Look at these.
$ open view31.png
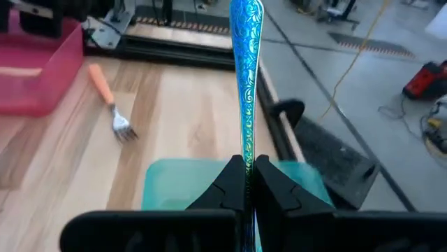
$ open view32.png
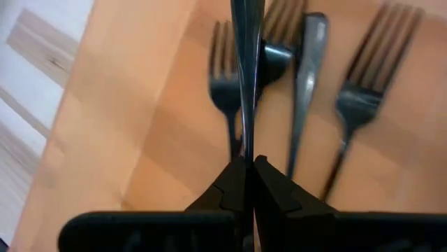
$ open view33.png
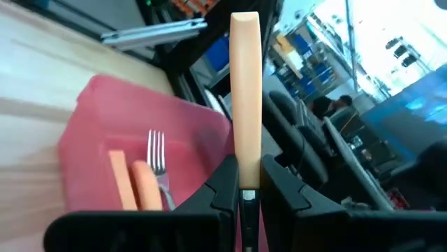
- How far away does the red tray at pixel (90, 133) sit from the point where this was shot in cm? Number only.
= 15.8
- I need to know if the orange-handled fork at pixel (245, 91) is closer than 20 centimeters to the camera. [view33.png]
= yes
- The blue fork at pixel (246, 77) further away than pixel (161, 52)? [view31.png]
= no
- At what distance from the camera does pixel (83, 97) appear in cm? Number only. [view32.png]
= 19.1
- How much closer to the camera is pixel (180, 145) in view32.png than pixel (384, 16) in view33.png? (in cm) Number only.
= 295.7
